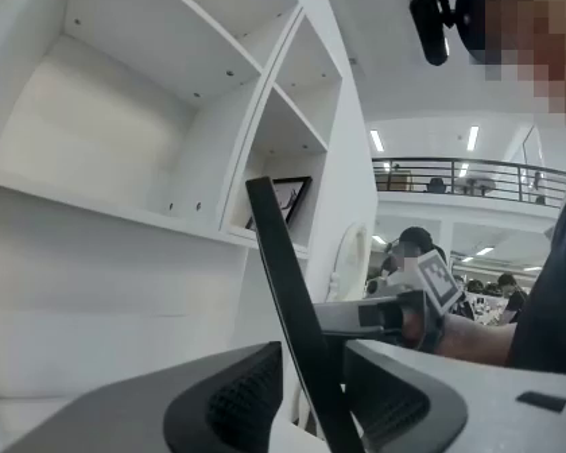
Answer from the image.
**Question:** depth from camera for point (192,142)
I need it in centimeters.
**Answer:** Roughly 45.6 cm.

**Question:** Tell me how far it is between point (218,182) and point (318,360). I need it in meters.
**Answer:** Roughly 0.311 m.

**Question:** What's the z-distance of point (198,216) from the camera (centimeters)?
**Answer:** Roughly 35.1 cm.

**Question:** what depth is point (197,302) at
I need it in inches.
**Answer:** Roughly 22.1 in.

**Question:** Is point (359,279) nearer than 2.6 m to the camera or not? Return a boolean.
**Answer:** True

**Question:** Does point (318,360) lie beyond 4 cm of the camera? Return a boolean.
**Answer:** True

